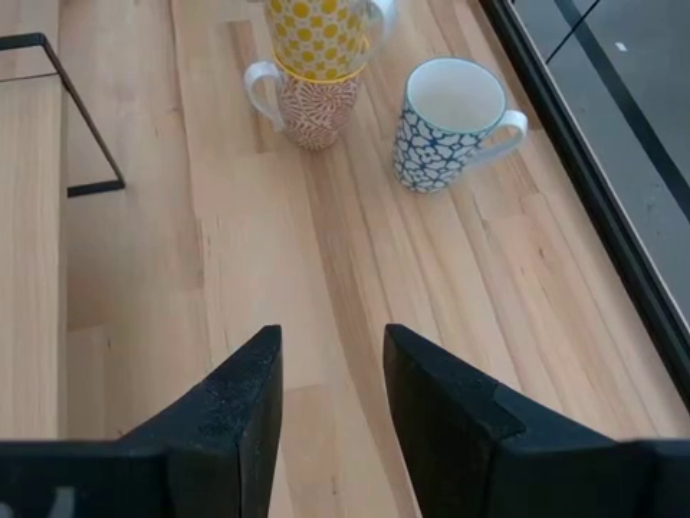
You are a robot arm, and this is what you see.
Are my fingertips within 5 inches of the yellow dotted mug at <319, 30>?

No

How deep is the red-patterned mug at <319, 107> relative to the fingertips, in the gripper's pointing direction? A rough figure will do. Spell it out.

Fourteen inches

